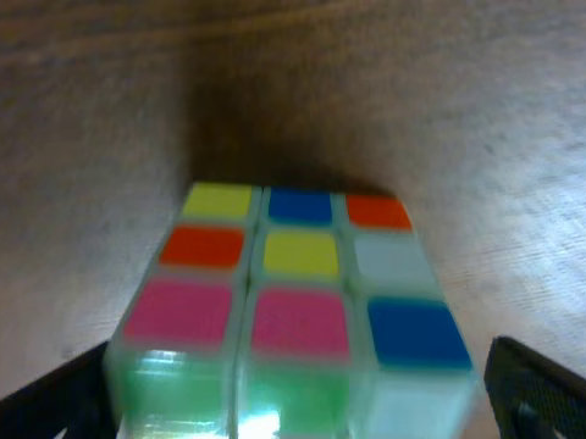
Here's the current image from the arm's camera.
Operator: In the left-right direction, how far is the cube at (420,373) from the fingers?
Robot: Right: 1.7 centimeters
